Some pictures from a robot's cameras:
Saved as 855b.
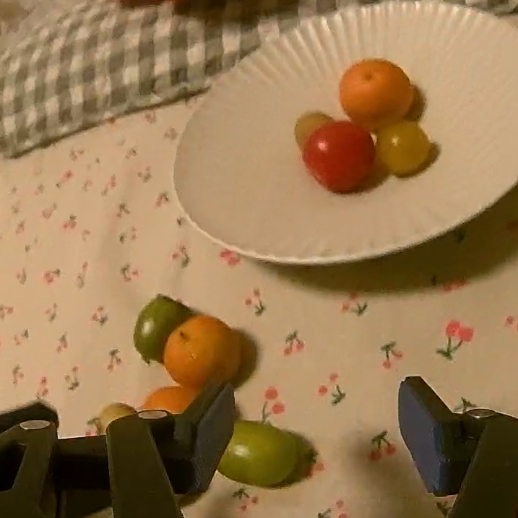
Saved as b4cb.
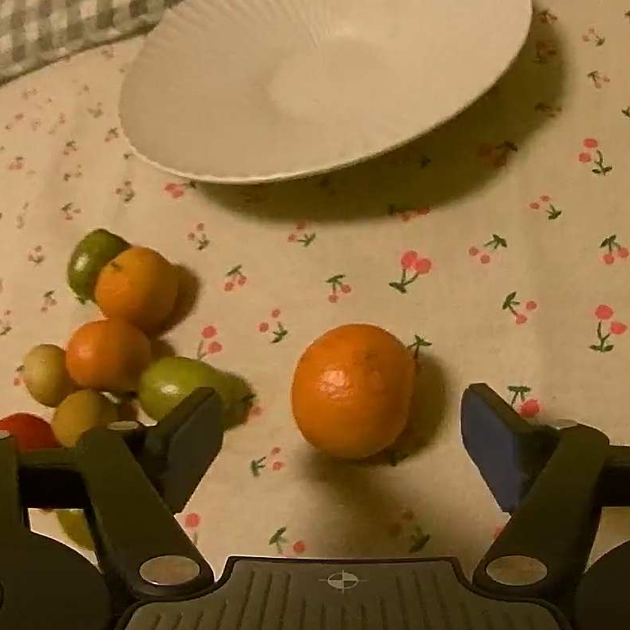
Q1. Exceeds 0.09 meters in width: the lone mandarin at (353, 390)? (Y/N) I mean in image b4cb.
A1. N

